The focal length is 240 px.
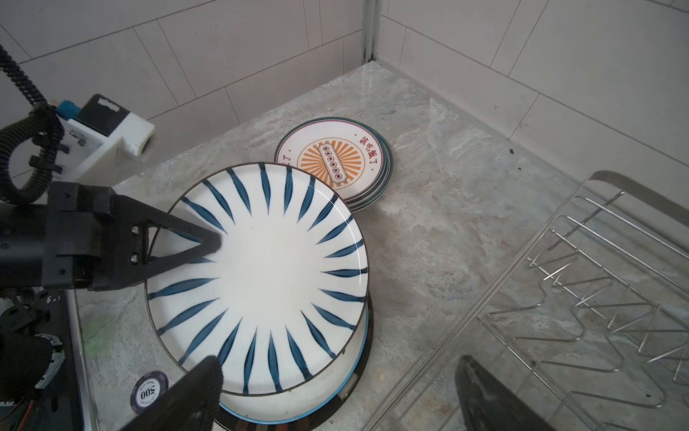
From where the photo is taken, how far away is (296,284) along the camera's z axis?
24.4 centimetres

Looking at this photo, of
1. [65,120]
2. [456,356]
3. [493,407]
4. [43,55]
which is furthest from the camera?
[43,55]

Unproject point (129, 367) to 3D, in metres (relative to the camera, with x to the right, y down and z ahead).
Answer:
(-0.247, 0.154, 0.295)

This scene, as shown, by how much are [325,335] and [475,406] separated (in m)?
0.172

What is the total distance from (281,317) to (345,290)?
6.7cm

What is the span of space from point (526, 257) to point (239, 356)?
1.249 feet

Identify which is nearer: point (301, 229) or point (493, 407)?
point (493, 407)

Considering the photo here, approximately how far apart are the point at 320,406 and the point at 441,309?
18.1 centimetres

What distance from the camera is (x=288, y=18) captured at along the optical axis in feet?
1.626

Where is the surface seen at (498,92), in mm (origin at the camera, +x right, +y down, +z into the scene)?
(313, -245, 452)

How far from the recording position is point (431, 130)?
473 mm

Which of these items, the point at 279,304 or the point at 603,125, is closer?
the point at 279,304

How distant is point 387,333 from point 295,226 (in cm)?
16.9

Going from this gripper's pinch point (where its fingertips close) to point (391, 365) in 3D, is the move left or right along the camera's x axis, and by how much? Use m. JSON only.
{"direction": "right", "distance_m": 0.072}

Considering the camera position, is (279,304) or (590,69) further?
(590,69)

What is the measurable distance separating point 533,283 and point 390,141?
0.308m

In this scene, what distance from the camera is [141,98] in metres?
0.439

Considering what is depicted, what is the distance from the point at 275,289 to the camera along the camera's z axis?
0.239m

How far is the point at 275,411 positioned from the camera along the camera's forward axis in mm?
248

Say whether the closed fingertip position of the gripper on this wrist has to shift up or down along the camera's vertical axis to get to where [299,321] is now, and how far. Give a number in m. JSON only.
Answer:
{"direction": "down", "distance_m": 0.031}

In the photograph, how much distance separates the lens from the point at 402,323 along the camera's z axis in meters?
0.305

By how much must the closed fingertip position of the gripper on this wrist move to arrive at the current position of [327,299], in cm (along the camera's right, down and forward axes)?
(-0.4, 1.3, 15.2)

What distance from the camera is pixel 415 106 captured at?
511 millimetres

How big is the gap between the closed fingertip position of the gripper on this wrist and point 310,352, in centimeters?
14.8

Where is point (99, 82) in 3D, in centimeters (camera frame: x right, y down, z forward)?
(-37.7, -23.1, 39.4)

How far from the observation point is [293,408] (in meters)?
0.249

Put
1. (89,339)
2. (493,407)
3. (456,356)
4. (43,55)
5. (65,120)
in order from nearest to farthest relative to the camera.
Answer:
(493,407) → (65,120) → (456,356) → (89,339) → (43,55)
